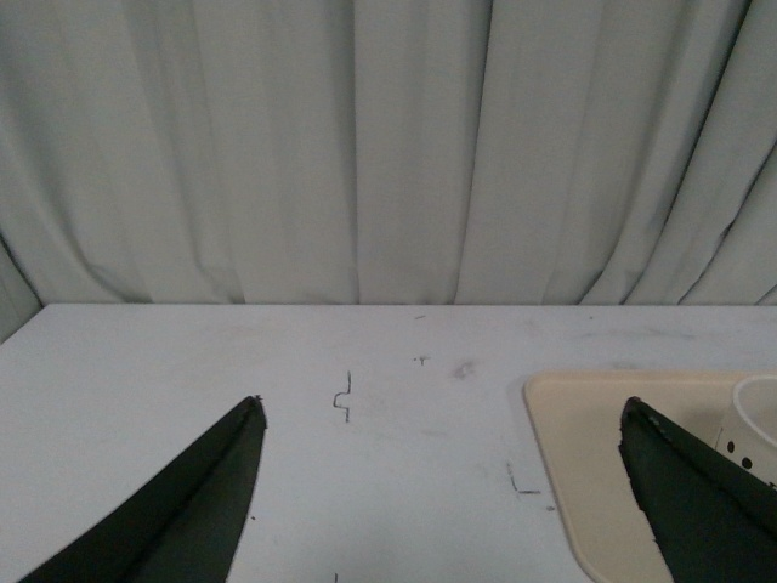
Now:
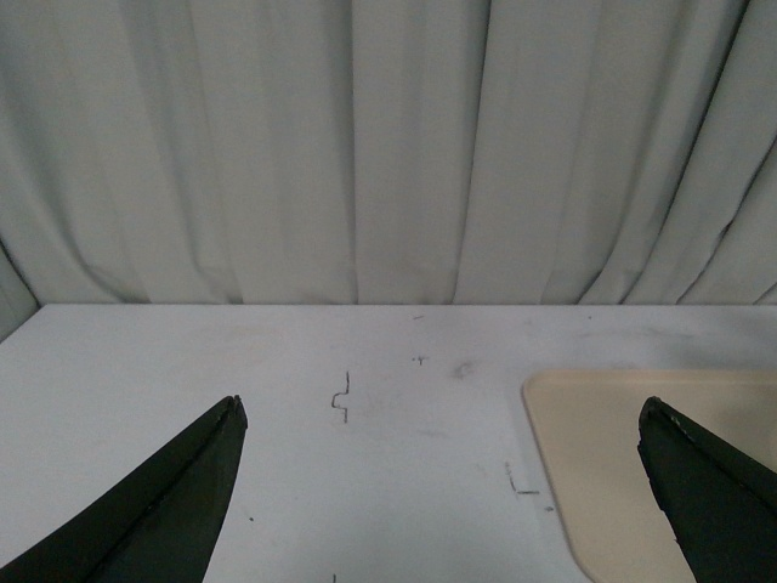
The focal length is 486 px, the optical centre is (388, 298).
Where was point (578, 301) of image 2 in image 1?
[579, 302]
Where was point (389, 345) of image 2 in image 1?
[390, 345]
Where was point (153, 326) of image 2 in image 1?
[155, 325]
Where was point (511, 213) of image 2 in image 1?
[513, 213]
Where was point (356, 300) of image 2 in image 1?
[358, 300]
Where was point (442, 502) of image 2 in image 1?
[443, 501]
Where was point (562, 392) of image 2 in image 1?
[564, 393]
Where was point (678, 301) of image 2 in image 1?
[679, 302]
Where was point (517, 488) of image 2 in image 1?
[519, 488]
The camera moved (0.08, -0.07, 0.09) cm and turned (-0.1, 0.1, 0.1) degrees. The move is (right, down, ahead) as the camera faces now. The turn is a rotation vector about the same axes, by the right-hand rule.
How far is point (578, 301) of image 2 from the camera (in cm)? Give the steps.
Match in image 1: (579, 302)
Lens distortion: small
Without the rotation = (579, 302) rotated by (0.1, -0.1, -0.1) degrees = (578, 301)
Disparity in x = 578 - 578 = 0 px, too small to triangulate
Depth ≈ 62.4 cm
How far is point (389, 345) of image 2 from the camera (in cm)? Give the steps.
Match in image 1: (390, 345)
Lens distortion: small
Without the rotation = (390, 345) rotated by (0.1, -0.1, -0.1) degrees = (389, 344)
Disparity in y = 344 - 345 = -1 px, too small to triangulate
Depth ≈ 55.0 cm
